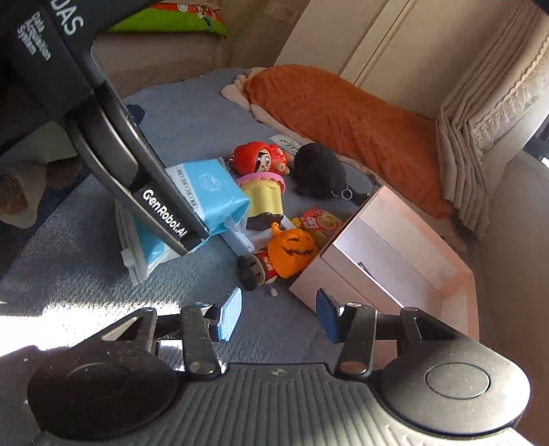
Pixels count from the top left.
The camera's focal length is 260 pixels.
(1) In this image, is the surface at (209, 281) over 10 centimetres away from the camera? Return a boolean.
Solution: true
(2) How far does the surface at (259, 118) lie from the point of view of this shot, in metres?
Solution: around 0.503 metres
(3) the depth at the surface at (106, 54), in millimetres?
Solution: around 474 millimetres
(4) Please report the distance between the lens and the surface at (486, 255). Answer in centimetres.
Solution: around 47.3 centimetres
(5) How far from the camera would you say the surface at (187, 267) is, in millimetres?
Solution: around 206 millimetres
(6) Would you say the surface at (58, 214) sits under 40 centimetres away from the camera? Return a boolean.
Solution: true
